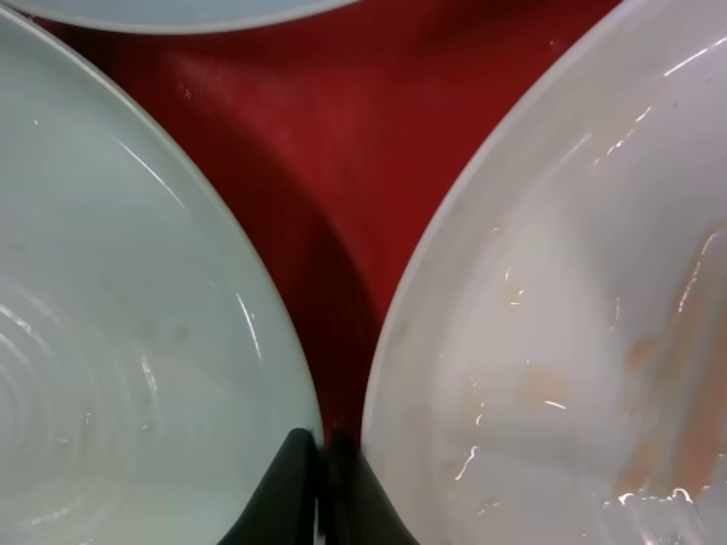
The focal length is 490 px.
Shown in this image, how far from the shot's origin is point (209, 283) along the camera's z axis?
0.325 feet

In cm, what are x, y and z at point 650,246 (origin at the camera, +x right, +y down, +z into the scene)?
(5.1, -0.5, 9.2)

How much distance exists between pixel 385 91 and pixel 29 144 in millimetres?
73

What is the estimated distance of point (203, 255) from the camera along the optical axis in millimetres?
98

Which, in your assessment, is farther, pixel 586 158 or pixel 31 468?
pixel 31 468

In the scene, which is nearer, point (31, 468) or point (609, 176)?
point (609, 176)

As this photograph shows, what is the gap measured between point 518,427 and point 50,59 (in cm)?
11.8

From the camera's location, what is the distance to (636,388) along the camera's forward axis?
9.8 centimetres

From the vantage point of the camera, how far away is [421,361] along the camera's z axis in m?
0.100

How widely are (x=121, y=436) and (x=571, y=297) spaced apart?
0.336ft

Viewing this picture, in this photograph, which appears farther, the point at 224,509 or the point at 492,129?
the point at 224,509

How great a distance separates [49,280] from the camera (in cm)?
10.4

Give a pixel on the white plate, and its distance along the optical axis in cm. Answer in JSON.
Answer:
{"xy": [597, 348], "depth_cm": 9.7}

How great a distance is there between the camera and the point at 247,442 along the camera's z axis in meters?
0.107

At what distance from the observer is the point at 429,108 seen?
0.091m

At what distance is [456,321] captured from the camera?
0.324ft

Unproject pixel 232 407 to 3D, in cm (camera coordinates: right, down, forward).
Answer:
(-2.9, 3.0, 10.5)

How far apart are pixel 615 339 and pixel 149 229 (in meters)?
0.094
